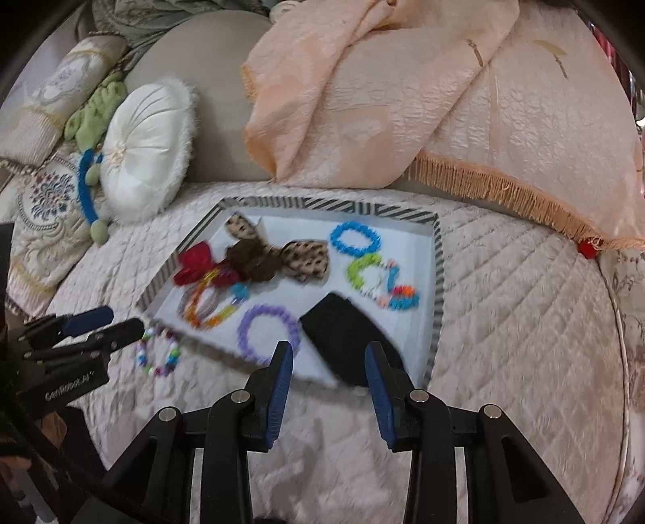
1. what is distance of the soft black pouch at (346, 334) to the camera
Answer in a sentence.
The camera sees the soft black pouch at (346, 334) at a depth of 7.6 inches.
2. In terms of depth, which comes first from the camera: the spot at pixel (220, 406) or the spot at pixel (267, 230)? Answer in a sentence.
Of the spot at pixel (220, 406) and the spot at pixel (267, 230), the shallower in depth is the spot at pixel (220, 406).
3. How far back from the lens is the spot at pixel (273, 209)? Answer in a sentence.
The range from the camera to the spot at pixel (273, 209) is 14.0 inches.
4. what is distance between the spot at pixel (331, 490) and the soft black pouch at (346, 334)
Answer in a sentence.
The segment joining the spot at pixel (331, 490) and the soft black pouch at (346, 334) has a length of 5.1 inches.
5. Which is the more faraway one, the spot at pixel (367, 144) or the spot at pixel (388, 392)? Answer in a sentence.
Of the spot at pixel (367, 144) and the spot at pixel (388, 392), the one farther from the camera is the spot at pixel (367, 144).
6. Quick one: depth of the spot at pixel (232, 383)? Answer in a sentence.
Seen from the camera, the spot at pixel (232, 383) lies at a depth of 8.3 inches.
